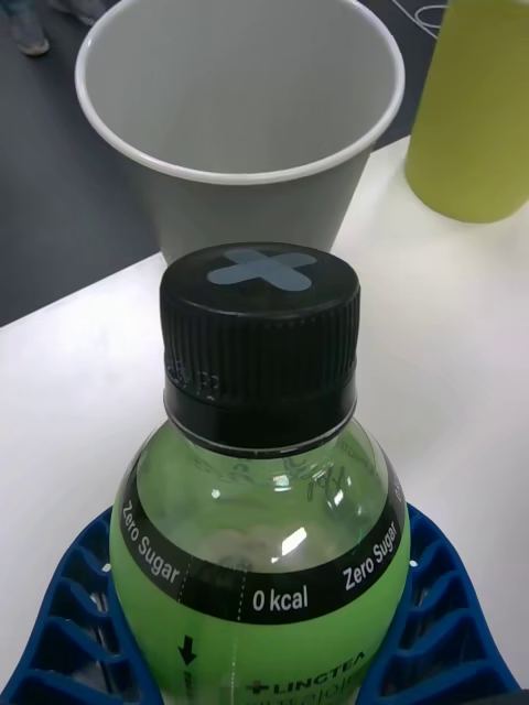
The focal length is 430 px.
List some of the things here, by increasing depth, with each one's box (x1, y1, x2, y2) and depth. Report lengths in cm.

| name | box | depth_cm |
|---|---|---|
| gray cup | [76, 0, 404, 261] | 40.5 |
| yellow-green cup | [406, 0, 529, 223] | 44.6 |
| white cable | [390, 0, 446, 41] | 174.4 |

